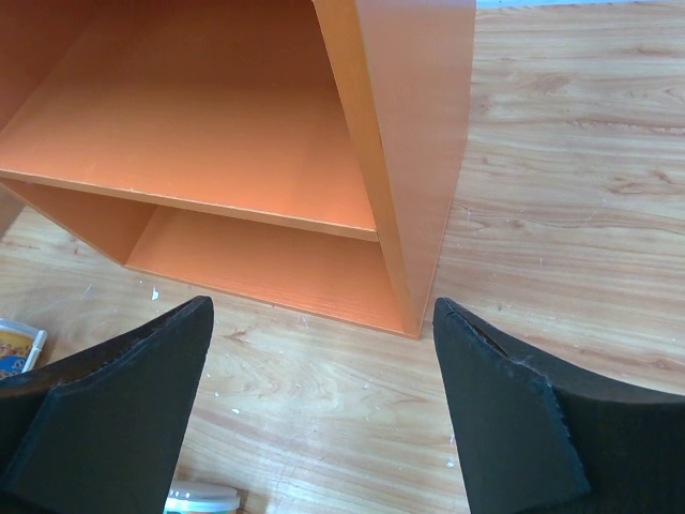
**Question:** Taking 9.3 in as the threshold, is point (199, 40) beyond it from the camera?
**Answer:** Yes.

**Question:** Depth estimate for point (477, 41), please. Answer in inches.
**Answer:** I'd estimate 21 in.

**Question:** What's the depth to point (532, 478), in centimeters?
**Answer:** Its depth is about 7 cm.

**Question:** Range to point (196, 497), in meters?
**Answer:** About 0.29 m from the camera.

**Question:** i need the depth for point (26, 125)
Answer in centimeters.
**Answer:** It's 33 cm away.

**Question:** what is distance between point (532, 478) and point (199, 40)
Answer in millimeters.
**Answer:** Close to 359 mm.

